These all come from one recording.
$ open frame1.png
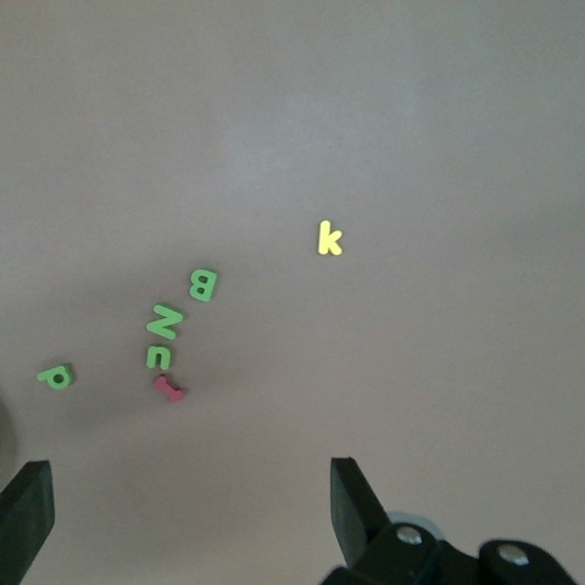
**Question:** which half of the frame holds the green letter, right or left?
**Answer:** Left.

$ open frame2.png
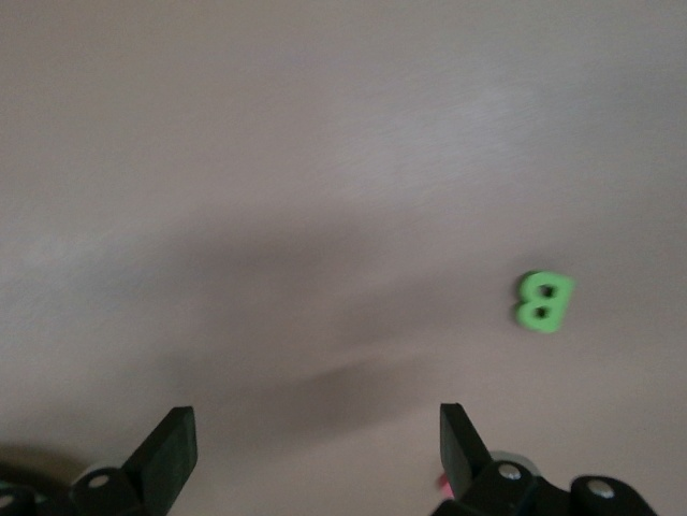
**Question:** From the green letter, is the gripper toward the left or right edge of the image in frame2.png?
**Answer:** Left.

